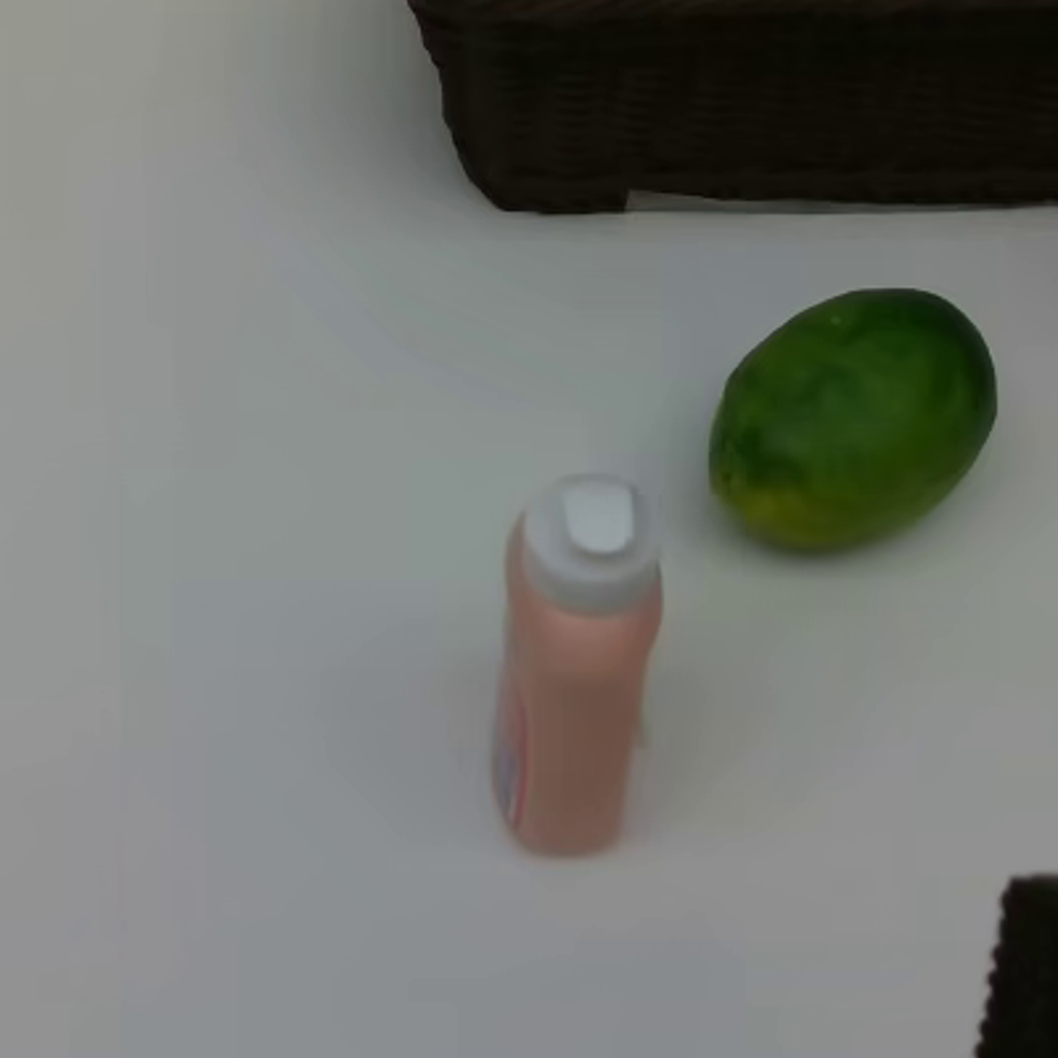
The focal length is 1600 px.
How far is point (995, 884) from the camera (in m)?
0.39
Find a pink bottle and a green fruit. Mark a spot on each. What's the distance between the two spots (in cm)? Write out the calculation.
Pink bottle: at (585, 543), depth ≈ 31.4 cm
Green fruit: at (858, 416), depth ≈ 40.8 cm
Difference across the image ≈ 8.5 cm
Depth difference = 40.8 − 31.4 = 9.4 cm
Straight-line distance = √(difference across the image² + depth difference²) = √(8.5² + 9.4²) = 12.7 cm
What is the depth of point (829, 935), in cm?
38.5
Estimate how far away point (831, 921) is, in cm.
38.7
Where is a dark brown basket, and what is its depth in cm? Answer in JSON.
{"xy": [1003, 54], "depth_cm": 47.4}
